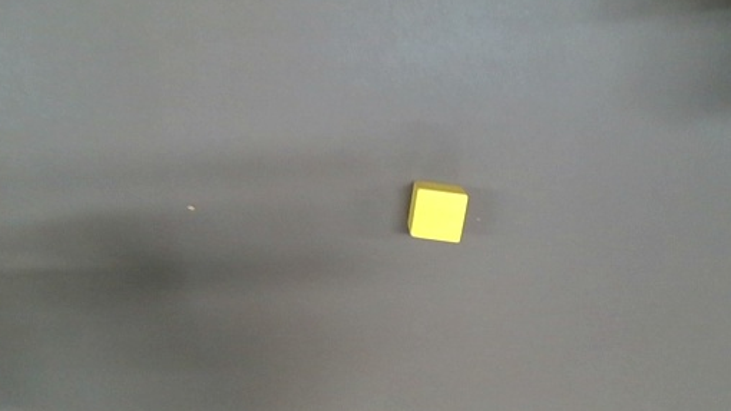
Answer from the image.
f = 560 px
Ignore everything else; how wide is the block @ (436, 214)?
approx. 54 mm

